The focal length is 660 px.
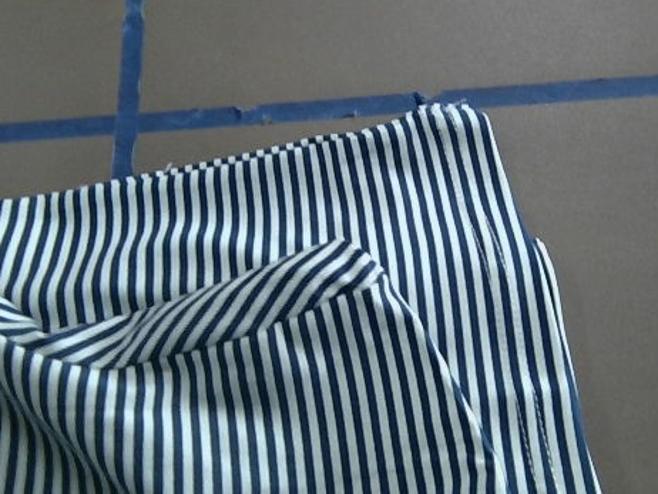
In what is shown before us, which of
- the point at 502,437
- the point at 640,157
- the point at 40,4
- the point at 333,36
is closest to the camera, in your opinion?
the point at 502,437

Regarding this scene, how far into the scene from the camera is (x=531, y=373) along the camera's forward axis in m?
0.231

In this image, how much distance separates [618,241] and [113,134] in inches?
8.52

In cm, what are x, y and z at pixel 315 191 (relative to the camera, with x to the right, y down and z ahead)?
(-0.5, -2.3, 27.0)

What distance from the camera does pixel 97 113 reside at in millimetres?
300

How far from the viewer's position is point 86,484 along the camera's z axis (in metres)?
0.233

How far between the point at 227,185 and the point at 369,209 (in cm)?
6.0

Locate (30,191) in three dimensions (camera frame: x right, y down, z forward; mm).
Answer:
(-127, -24, 290)

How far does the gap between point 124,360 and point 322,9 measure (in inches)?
7.00

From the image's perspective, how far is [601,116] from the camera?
271 mm

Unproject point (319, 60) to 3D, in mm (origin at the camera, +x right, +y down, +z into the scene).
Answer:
(-4, -83, 297)

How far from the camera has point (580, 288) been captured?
246mm

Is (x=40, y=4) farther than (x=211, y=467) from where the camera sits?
Yes

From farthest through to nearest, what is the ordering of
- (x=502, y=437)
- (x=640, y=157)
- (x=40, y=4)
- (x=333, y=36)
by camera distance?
(x=40, y=4)
(x=333, y=36)
(x=640, y=157)
(x=502, y=437)

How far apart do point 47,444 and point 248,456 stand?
0.073 m

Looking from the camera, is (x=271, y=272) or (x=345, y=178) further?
(x=345, y=178)

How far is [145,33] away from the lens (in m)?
0.313

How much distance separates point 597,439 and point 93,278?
0.199 metres

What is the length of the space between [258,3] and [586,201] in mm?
173

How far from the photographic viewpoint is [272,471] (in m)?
0.227

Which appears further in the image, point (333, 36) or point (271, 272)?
point (333, 36)

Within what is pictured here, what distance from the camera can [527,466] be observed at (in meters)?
0.219

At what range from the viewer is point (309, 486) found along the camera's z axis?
0.224 m
